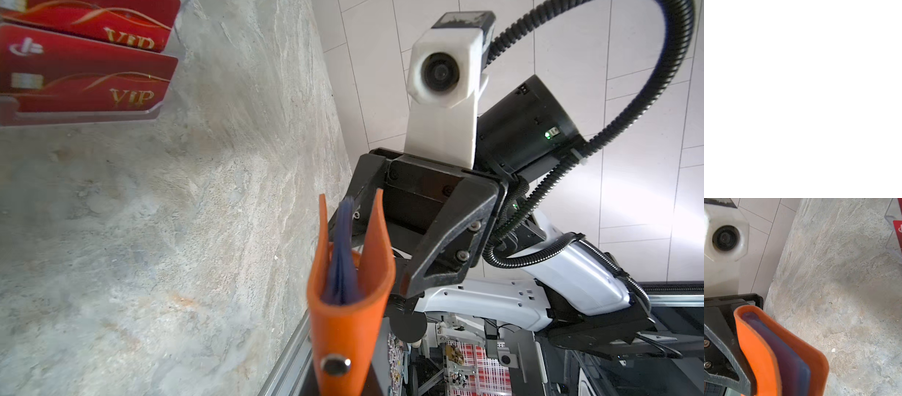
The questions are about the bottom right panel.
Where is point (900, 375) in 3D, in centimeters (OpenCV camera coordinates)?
(10.9, 8.5, 22.0)

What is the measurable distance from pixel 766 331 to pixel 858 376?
0.20 meters

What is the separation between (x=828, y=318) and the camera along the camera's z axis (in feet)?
1.17

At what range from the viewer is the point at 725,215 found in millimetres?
137

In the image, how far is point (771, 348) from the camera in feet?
0.32

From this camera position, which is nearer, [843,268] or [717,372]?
[717,372]

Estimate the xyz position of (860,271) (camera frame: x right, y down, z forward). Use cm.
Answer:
(9.0, -3.4, 32.5)

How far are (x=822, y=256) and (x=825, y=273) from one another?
0.05 meters

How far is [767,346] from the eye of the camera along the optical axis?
0.318 ft

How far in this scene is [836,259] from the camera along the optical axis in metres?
0.39

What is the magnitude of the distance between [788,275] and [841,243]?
21.6 centimetres

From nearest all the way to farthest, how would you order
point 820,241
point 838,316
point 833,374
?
point 833,374 → point 838,316 → point 820,241

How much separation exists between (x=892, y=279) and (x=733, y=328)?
0.21m

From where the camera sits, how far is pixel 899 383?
0.22 m

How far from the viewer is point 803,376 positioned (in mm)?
89

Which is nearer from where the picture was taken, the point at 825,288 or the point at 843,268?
the point at 843,268

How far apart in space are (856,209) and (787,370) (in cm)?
35.5

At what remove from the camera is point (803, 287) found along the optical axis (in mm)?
472

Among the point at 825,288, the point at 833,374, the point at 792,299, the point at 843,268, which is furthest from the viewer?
the point at 792,299

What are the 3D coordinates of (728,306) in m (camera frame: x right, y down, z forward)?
(-0.069, 0.009, 0.171)

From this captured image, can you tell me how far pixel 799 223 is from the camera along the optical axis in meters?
0.60

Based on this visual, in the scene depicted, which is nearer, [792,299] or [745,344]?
[745,344]

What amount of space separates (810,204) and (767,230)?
190 millimetres
